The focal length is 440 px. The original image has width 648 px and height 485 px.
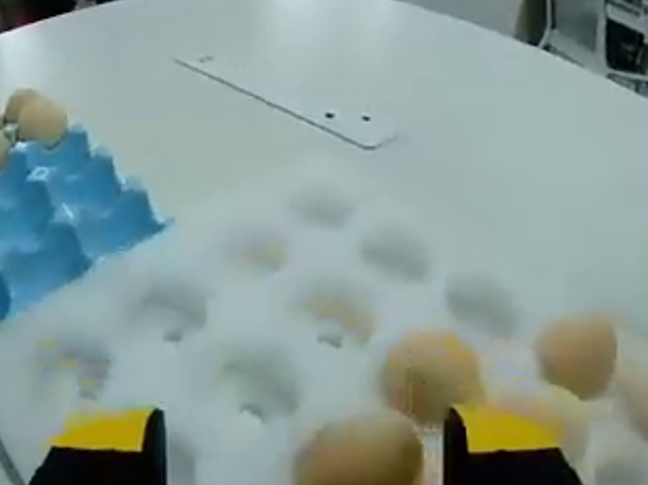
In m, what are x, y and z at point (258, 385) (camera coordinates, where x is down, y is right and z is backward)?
(0.054, -0.024, -0.158)

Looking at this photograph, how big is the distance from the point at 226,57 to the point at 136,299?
40.5cm

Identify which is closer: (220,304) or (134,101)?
(220,304)

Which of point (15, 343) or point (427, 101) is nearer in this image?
point (15, 343)

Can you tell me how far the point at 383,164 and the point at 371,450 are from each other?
25.3cm

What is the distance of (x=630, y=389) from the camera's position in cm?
15.7

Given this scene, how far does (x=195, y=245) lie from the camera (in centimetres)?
20.8

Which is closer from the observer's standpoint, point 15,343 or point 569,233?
point 15,343

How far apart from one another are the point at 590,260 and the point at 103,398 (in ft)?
1.010

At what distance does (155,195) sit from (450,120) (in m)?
0.291

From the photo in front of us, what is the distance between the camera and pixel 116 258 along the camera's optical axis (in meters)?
0.193

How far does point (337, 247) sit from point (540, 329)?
4.28 inches

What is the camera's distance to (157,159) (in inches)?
12.49

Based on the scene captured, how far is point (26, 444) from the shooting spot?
0.125 metres

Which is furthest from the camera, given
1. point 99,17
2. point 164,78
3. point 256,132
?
point 99,17

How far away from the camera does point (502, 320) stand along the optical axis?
19.4cm

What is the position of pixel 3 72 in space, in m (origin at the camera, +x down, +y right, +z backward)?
(-0.225, -0.439, -0.450)

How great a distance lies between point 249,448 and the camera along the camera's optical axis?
0.139 m

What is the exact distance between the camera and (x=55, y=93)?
40.1cm

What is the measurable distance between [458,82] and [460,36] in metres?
0.265

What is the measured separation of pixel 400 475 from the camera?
122 millimetres

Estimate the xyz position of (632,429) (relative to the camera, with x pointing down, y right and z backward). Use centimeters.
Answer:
(8.4, 13.4, -14.5)

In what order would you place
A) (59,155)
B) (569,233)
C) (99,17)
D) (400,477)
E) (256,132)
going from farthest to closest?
(99,17) > (256,132) > (569,233) > (59,155) > (400,477)
